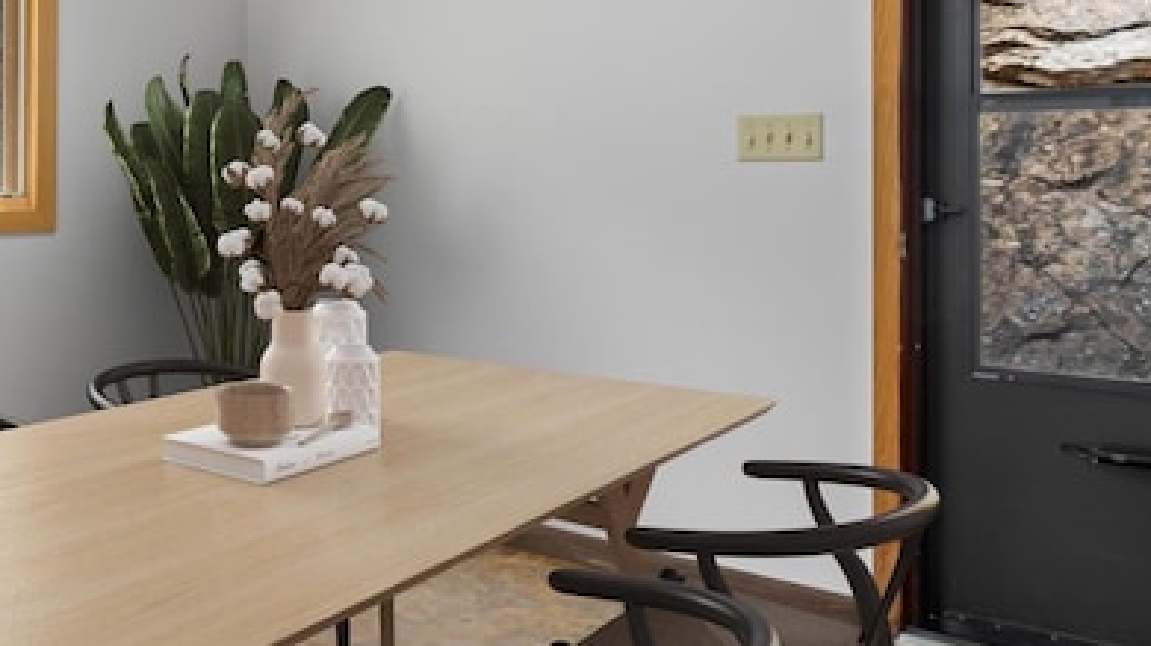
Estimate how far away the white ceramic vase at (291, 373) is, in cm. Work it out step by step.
Opposite edges: (290, 310), (295, 427)
Real size ~ 20.2 cm
Size in the image = sqrt((295 - 290)**2 + (427 - 310)**2) = 117 px
Focal length ~ 1140 px
Depth = focal length * real size / size in the image = 1140 * 20.2 / 117 = 196.8 cm
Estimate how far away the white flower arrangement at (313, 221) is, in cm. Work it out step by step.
Opposite edges: (299, 92), (300, 314)
Real size ~ 37.8 cm
Size in the image = sqrt((300 - 299)**2 + (314 - 92)**2) = 222 px
Depth = focal length * real size / size in the image = 1140 * 37.8 / 222 = 194.1 cm
